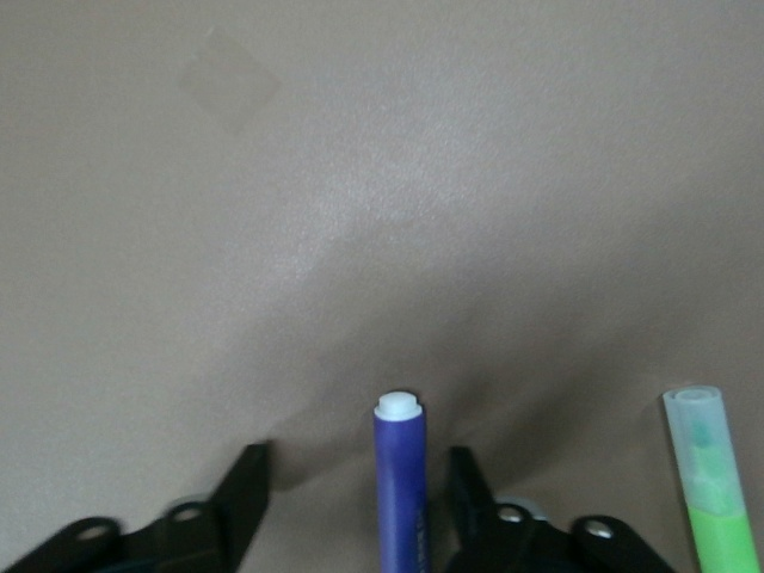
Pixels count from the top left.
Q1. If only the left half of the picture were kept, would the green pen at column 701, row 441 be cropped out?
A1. yes

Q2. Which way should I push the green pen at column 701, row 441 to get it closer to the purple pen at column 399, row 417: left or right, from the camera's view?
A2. left

